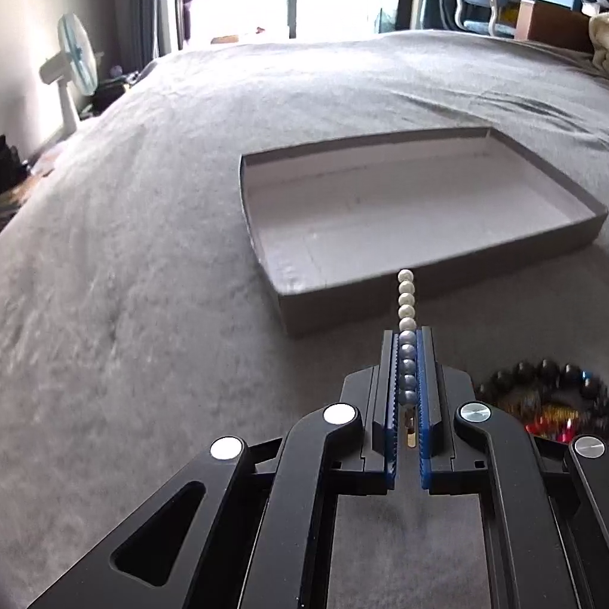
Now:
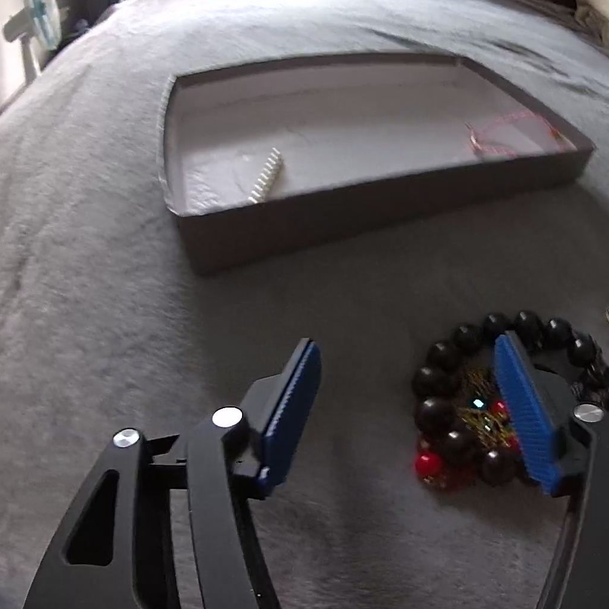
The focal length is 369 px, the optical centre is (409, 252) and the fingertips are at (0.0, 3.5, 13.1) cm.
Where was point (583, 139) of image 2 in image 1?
[598, 205]
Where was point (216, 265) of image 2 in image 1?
[305, 329]
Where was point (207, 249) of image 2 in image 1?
[299, 317]
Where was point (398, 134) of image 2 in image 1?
[441, 209]
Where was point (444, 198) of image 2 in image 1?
[483, 270]
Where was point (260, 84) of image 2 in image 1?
[318, 162]
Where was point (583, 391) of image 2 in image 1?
[590, 419]
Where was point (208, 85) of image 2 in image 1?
[272, 163]
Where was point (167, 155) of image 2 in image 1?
[250, 231]
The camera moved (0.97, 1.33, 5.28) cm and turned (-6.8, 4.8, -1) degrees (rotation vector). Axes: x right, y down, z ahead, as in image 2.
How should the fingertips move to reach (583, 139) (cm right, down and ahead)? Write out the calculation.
In image 1: (598, 205)
Lens distortion: too large to triangulate
Depth by eye ≈ 27.1 cm
Right of the camera ≈ 14.3 cm
Down from the camera ≈ -9.3 cm
Offset = (right, down, depth) - fingertips = (14.3, -9.3, 27.1) - (0.0, 3.5, 13.1) = (14.3, -12.8, 14.0) cm
Between the fingers? no
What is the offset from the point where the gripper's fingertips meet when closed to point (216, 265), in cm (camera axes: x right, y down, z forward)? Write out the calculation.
In image 1: (305, 329)
Lens distortion: too large to triangulate
Depth by eye ≈ 15.2 cm
Right of the camera ≈ -8.9 cm
Down from the camera ≈ 0.6 cm
Offset = (right, down, depth) - fingertips = (-8.9, 0.6, 15.2) - (0.0, 3.5, 13.1) = (-8.9, -2.9, 2.1) cm
Between the fingers? no
